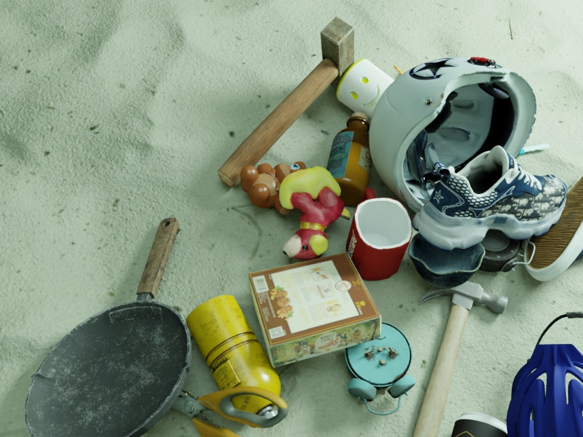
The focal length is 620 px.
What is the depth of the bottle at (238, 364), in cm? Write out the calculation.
Edges: (203, 302), (269, 418)
Physical span ≈ 16.7 cm
Span in the image = √((269 − 203)² + (418 − 302)²) = 133 px
Depth = focal length × physical span / span in the image = 620 × 16.7 / 133 = 77.8 cm
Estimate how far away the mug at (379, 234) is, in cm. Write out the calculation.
Edges: (396, 199), (362, 278)
Physical span ≈ 12.4 cm
Span in the image = √((396 − 362)² + (278 − 199)²) = 86 px
Depth = focal length × physical span / span in the image = 620 × 12.4 / 86 = 89.4 cm
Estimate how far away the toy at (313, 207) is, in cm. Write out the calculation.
Edges: (314, 166), (313, 258)
Physical span ≈ 13.3 cm
Span in the image = √((314 − 313)² + (258 − 166)²) = 92 px
Depth = focal length × physical span / span in the image = 620 × 13.3 / 92 = 89.6 cm
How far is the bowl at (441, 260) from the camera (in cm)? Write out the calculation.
Edges: (408, 252), (481, 264)
Physical span ≈ 10.5 cm
Span in the image = √((481 − 408)² + (264 − 252)²) = 74 px
Depth = focal length × physical span / span in the image = 620 × 10.5 / 74 = 88.0 cm
